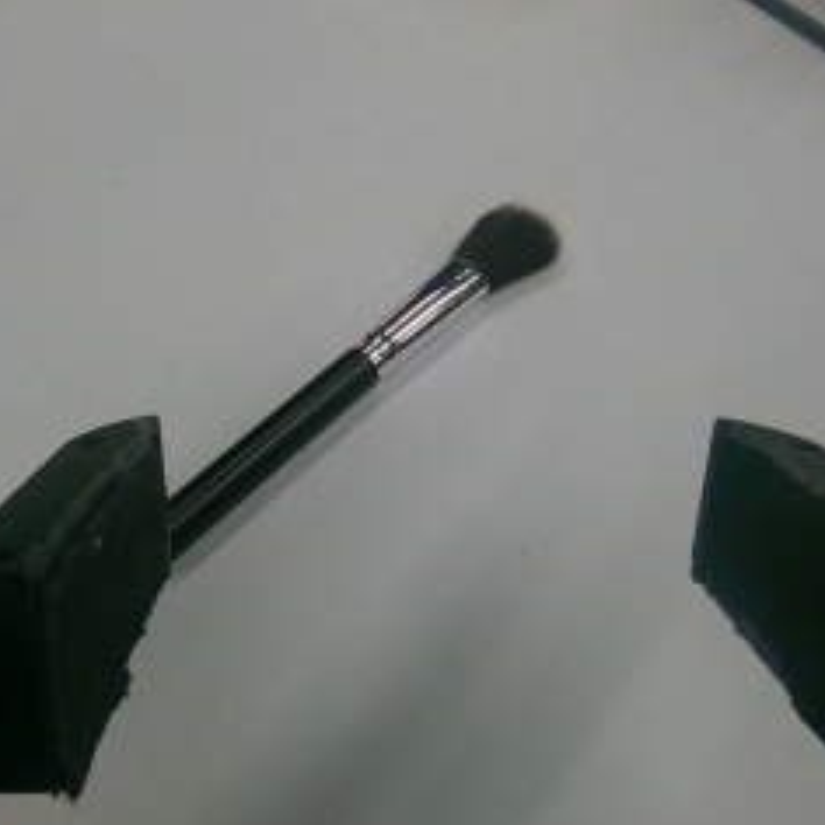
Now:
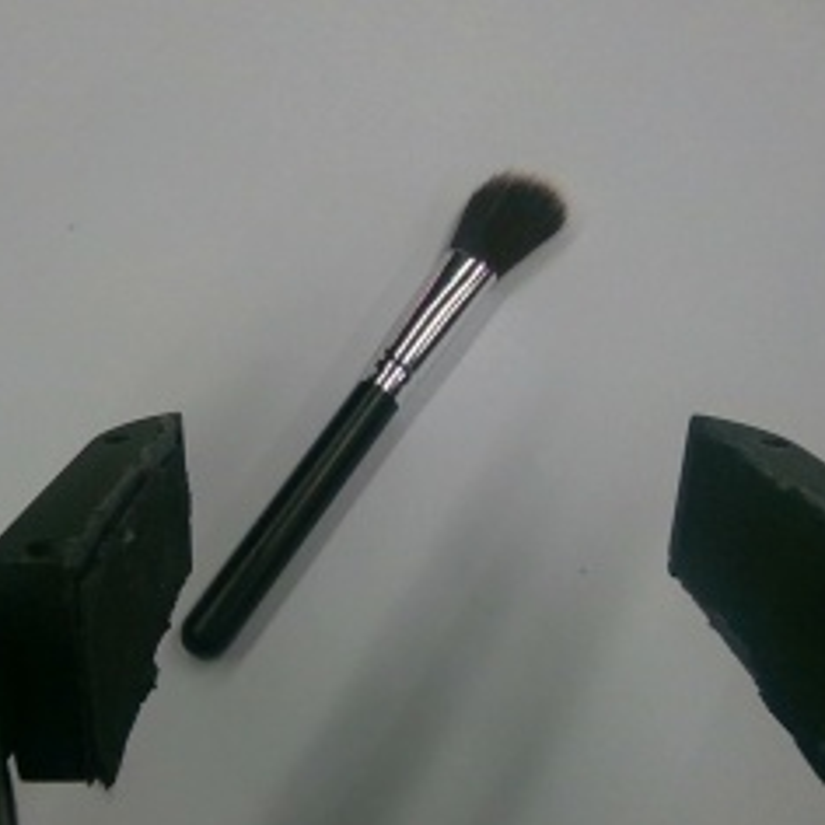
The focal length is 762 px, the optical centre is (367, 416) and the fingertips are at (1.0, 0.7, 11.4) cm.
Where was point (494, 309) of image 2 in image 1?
[482, 319]
